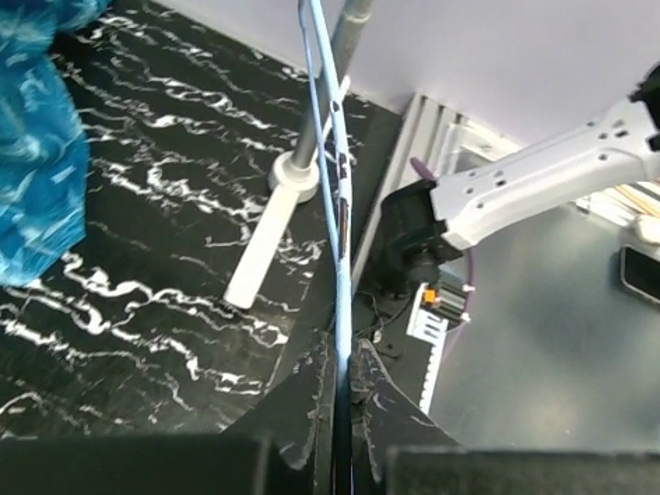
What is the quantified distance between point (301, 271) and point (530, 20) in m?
0.420

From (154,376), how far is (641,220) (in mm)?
732

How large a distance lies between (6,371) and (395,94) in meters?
0.622

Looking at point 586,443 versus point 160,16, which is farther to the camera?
point 160,16

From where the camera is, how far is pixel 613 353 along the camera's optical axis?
2.282 feet

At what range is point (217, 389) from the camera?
0.538m

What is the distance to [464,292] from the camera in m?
0.665

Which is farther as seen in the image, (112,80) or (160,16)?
(160,16)

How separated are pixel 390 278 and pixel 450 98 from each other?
0.344 metres

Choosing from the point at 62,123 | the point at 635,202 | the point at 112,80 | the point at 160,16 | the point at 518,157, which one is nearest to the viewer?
the point at 518,157

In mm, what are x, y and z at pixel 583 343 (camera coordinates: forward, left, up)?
(689, -331, -125)

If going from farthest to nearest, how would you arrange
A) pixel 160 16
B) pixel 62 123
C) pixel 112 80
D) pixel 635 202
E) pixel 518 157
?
pixel 635 202 → pixel 160 16 → pixel 112 80 → pixel 62 123 → pixel 518 157

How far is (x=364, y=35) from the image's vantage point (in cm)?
76.8

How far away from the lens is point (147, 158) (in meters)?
0.639

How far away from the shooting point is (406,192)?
541 mm

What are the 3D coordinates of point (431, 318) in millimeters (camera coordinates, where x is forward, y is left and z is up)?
(643, -121, -84)

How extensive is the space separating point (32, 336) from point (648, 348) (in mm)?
743

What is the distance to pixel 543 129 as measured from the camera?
79.6 centimetres

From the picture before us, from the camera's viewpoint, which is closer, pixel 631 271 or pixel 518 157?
pixel 518 157

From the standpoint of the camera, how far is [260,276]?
59.0 centimetres

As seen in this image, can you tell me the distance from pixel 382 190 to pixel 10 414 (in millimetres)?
474

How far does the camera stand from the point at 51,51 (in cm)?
67.1

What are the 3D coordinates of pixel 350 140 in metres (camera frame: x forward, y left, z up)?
(0.740, -0.028, 0.143)
